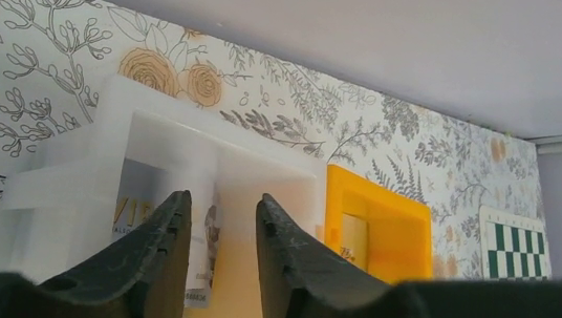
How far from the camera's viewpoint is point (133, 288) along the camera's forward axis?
0.070 m

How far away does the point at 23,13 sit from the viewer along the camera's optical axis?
0.624ft

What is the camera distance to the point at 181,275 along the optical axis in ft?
0.383

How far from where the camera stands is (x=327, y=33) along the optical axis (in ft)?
1.019

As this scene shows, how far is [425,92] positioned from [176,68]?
317 millimetres

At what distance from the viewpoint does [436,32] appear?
1.056ft

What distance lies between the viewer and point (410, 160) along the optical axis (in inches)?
18.93

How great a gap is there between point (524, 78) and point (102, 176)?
440mm

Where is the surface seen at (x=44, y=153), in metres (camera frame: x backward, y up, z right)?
(-0.189, 0.002, -0.105)

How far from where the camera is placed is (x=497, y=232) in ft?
2.186

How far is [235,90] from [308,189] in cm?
10.7

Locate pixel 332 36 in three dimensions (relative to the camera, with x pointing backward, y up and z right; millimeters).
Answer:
(-317, 85, 35)

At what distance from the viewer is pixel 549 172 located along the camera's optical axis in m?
0.916

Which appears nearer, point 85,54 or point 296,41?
point 85,54

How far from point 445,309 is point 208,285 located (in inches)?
8.31

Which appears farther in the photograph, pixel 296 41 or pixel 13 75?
pixel 296 41

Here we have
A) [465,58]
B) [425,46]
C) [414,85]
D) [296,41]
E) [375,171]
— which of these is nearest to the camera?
[296,41]

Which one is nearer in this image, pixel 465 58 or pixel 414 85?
pixel 465 58

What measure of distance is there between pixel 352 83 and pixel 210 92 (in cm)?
19.0

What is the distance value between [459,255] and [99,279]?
544 millimetres

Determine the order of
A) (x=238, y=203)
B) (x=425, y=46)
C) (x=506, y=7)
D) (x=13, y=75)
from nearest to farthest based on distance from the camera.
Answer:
(x=13, y=75)
(x=238, y=203)
(x=506, y=7)
(x=425, y=46)

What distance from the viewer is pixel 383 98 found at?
1.479 ft

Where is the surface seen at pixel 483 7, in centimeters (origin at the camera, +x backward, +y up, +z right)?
(-28.4, 9.1, 12.1)
